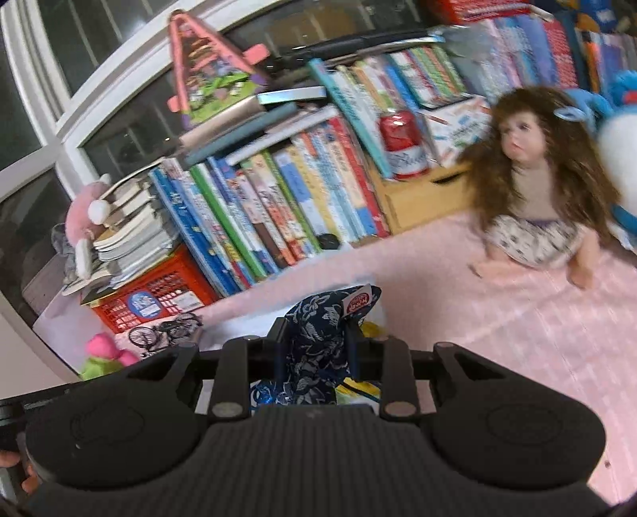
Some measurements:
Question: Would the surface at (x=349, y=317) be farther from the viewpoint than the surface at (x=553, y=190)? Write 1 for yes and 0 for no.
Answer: 0

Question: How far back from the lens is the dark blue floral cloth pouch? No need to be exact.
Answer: Around 128 mm.

